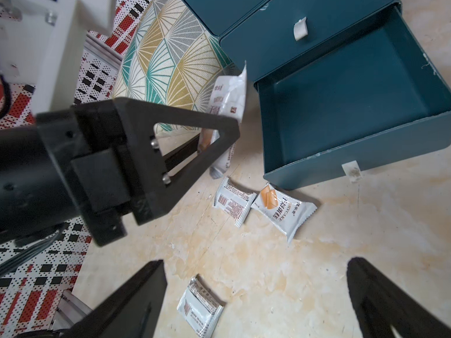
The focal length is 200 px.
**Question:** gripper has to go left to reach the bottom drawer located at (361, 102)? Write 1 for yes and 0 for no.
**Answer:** 0

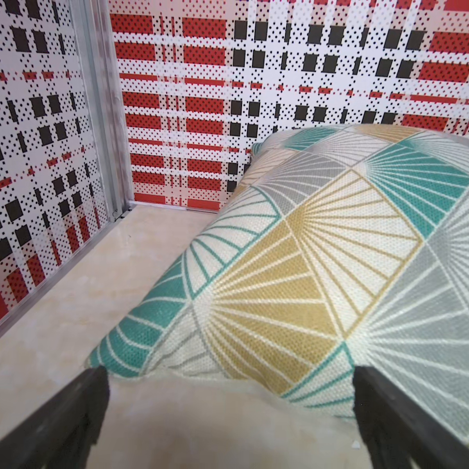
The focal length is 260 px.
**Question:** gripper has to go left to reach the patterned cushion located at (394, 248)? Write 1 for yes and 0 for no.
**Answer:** 0

